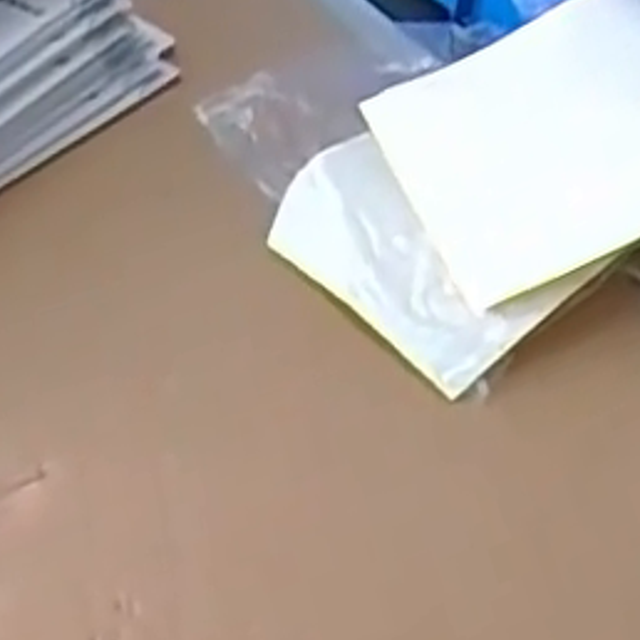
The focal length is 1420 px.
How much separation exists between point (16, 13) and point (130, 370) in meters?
0.166

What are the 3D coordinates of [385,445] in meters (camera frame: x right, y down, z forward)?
(0.023, 0.045, 0.506)

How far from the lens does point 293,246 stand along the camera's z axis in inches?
21.99

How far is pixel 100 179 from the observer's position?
584 millimetres

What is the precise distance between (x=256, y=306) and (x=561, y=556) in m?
0.150

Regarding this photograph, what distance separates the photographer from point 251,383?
51.9cm

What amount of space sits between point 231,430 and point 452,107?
17.0 cm

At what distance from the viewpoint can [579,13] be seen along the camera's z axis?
58.4 cm

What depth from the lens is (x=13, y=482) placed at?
475 millimetres

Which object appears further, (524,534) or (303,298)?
(303,298)

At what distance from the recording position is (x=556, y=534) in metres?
0.487

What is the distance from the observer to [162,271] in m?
0.549

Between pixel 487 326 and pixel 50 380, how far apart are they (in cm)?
15.9

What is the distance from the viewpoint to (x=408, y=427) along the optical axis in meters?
0.512

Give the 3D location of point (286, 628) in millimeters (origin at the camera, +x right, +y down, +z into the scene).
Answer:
(-11, 98, 449)

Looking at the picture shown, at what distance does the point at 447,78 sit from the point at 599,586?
225mm

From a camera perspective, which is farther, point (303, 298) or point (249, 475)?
point (303, 298)

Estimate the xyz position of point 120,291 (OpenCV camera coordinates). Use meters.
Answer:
(-0.076, -0.011, 0.536)

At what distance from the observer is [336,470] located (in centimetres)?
49.5

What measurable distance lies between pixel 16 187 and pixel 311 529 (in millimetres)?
197
